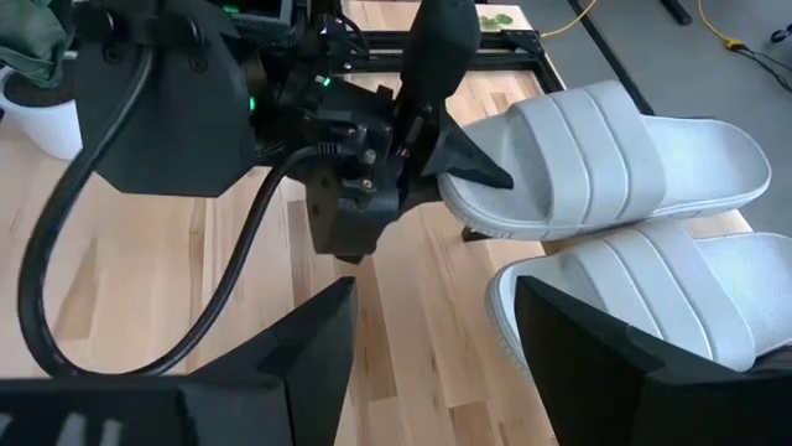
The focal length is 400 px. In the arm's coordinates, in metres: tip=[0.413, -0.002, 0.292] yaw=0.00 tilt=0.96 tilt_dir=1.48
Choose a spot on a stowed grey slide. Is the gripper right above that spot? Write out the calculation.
Stowed grey slide: pixel (611, 166)
Where the gripper would land: (374, 429)
Error right in the image ≈ 0.131 m
Error up in the image ≈ 0.126 m
Image right, in the arm's axes = (cos(yaw), sin(yaw)) = (cos(0.00), sin(0.00)) = (1.000, 0.000)
Image up, in the arm's axes = (-sin(yaw), cos(yaw)) = (0.000, 1.000)
Move = error right · image right + error up · image up = 0.131 · (1.000, 0.000) + 0.126 · (0.000, 1.000) = (0.131, 0.126) m
New position = tip + move = (0.413, -0.002) + (0.131, 0.126) = (0.544, 0.124) m
Distance to move = √(0.131² + 0.126²) = 0.182 m
Lined up (within 0.02 m)? 0.182 ≥ 0.02, so no
